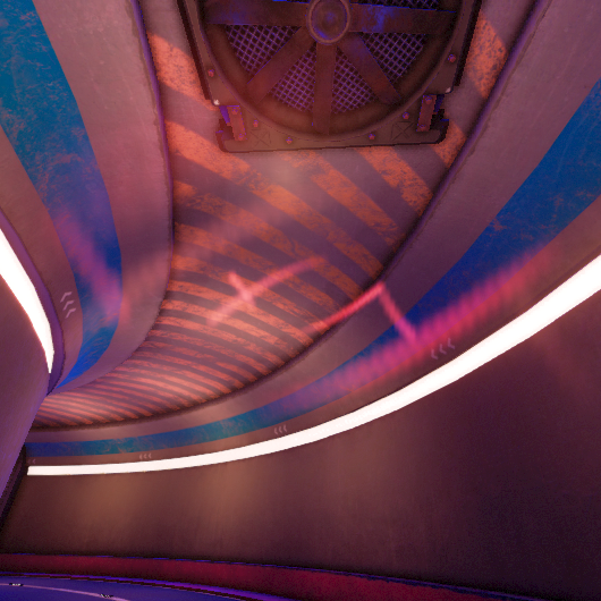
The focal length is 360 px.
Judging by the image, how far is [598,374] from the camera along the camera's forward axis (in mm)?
8505

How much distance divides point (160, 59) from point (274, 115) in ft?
9.14

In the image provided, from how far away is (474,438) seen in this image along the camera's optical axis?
12271mm

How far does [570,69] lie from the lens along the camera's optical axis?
7.32 meters

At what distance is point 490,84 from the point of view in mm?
8497

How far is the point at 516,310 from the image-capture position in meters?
11.0

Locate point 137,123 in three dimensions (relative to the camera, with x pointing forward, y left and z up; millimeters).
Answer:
(8842, 3908, 4266)

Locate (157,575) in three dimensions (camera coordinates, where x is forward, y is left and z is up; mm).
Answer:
(26685, 10456, -20112)

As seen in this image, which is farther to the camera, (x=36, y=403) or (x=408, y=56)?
(x=36, y=403)

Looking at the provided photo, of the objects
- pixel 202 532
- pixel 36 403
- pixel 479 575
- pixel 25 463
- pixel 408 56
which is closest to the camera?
pixel 408 56

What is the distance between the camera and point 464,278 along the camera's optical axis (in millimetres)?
12261

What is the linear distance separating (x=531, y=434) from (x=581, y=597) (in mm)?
3595

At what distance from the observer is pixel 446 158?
1020cm

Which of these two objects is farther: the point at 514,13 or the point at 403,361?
the point at 403,361

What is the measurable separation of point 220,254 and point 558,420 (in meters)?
12.2

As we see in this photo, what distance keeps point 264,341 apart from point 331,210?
10293mm

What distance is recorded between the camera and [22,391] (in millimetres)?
11303

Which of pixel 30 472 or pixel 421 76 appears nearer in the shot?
pixel 421 76

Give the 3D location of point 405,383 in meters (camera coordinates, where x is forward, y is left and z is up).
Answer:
(16.15, -4.71, -3.75)

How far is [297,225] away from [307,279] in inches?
125

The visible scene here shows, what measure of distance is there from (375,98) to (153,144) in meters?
5.73

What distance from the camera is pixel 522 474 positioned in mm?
10222

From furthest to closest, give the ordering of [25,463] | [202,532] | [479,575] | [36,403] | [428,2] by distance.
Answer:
[25,463] → [202,532] → [36,403] → [479,575] → [428,2]
